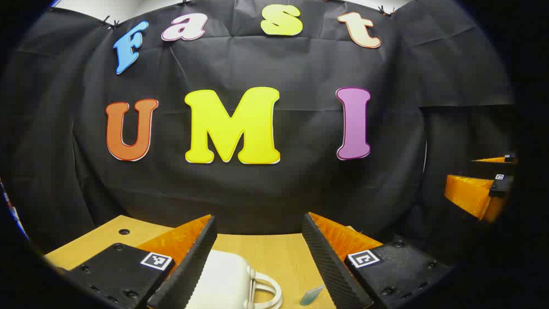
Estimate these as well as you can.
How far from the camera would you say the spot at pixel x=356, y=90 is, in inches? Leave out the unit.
23.7

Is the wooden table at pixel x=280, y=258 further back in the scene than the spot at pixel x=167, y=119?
no

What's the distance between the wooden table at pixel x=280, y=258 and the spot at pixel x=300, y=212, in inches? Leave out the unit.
8.7

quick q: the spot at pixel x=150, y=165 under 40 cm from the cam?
no

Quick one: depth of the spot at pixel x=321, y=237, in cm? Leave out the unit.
9.7

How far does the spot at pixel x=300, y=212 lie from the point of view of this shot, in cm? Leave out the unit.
64.0

